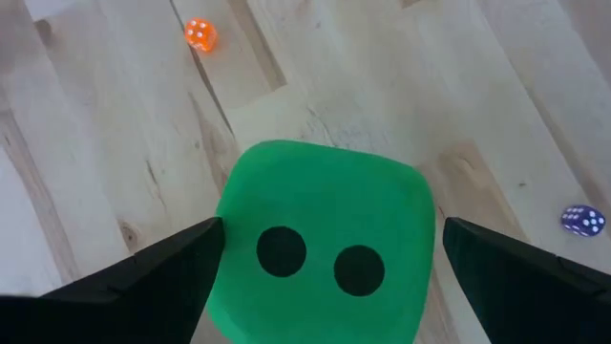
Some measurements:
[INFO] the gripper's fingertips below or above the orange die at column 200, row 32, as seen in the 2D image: Below.
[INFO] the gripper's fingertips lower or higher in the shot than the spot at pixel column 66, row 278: Higher.
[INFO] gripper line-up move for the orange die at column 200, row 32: Left: 7.5 cm and up: 7.3 cm.
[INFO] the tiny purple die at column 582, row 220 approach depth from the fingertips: 5.7 cm.
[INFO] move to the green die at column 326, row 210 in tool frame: Left: 0.4 cm, up: 0.7 cm and forward: 0.0 cm.
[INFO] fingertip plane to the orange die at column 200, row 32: 10.6 cm.
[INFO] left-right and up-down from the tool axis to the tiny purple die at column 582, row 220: Right: 14.4 cm and down: 2.8 cm.
